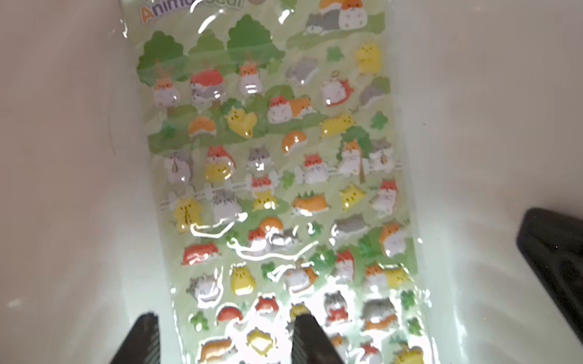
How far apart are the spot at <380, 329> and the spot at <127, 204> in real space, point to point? Around 11.1 cm.
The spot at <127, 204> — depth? Around 14.4 cm.
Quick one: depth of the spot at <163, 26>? Around 13.3 cm.
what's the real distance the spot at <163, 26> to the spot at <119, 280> Around 9.1 cm.
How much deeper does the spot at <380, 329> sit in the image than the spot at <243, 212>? Around 2.3 cm.
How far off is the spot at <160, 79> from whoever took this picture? Around 13.8 cm.
